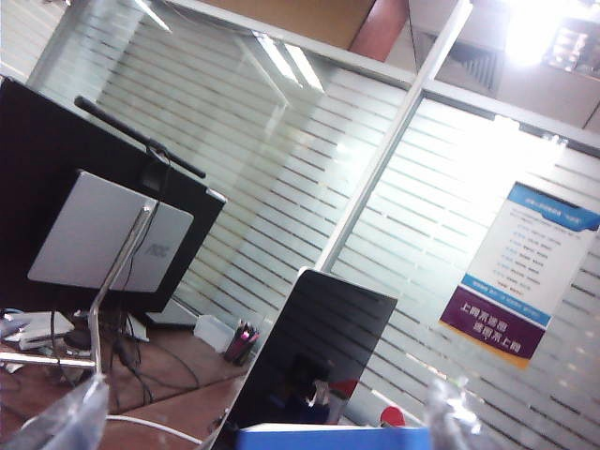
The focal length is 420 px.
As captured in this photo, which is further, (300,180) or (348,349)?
(300,180)

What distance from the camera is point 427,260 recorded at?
5.163 ft

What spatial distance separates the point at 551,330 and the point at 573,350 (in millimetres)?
82

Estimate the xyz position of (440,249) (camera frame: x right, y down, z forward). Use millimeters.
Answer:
(487, 87, 1568)

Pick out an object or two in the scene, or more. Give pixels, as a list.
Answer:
- book (333, 437)

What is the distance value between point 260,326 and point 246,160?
0.735 metres

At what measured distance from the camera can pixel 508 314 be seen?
1.441m

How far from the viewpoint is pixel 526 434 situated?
1.359 metres

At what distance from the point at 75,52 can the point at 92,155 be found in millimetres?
2015

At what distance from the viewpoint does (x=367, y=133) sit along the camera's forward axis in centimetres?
175.1

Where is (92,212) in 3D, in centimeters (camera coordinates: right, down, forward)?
(-44.3, -2.8, 87.9)

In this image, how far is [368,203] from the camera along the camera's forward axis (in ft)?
5.577

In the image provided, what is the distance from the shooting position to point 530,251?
4.770ft

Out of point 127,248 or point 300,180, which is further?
point 300,180

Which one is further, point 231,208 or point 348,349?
point 231,208

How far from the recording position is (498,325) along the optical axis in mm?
1446

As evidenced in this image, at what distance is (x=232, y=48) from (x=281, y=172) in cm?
70.5

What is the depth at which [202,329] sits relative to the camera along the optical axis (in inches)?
66.51
